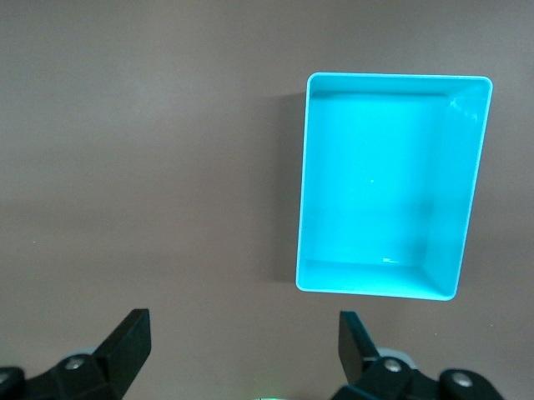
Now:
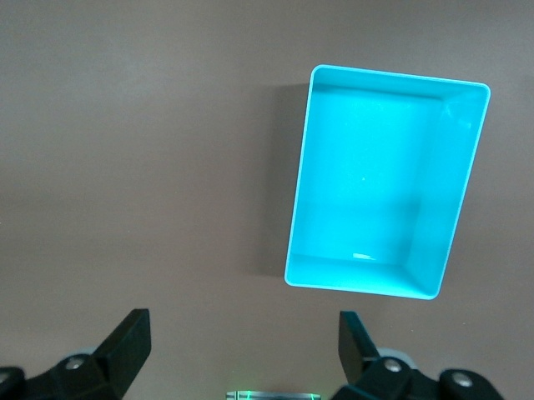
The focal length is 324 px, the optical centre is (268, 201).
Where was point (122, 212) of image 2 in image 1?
[140, 227]
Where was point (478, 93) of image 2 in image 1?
[481, 87]
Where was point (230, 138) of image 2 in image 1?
[238, 150]
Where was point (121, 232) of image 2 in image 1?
[141, 245]
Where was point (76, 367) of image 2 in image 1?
on the gripper
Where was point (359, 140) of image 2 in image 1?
[364, 143]
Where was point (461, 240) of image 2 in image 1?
[480, 238]
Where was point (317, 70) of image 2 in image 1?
[313, 78]
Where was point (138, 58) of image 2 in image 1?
[148, 81]
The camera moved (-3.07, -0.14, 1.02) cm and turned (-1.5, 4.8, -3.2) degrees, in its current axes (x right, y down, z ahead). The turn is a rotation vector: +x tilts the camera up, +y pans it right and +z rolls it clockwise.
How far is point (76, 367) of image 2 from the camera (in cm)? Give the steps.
Match in image 1: it moves with the camera, so can't triangulate
Depth ≈ 10.3 cm
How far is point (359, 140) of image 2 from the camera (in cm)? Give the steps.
Match in image 1: (364, 143)
Lens distortion: small
Without the rotation = (364, 143) rotated by (1.5, -4.8, 3.2) degrees = (339, 140)
Shift in x = 339 - 359 = -20 px
Pixels from centre = 339 - 268 = 71 px
Depth = (focal length * move right - pixels from centre * move ahead) / shift = (324 * (-3.07) - 71 * 1.02) / (-20) = (-994.68 - 72.42) / (-20) = -1067.1 / (-20) = 53.4 cm
